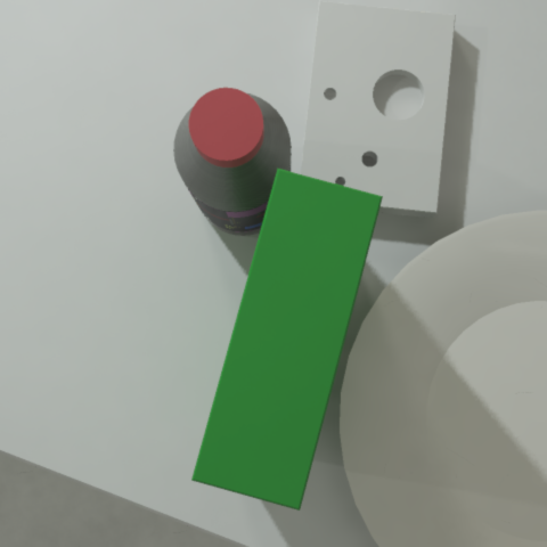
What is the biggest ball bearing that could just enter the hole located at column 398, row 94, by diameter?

about 1 inch

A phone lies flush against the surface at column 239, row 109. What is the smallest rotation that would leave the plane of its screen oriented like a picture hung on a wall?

about 90°

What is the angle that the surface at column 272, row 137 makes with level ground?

about 63°

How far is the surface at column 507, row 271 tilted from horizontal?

about 16°

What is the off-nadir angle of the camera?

about 5°

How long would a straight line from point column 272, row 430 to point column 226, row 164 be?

about 4 inches

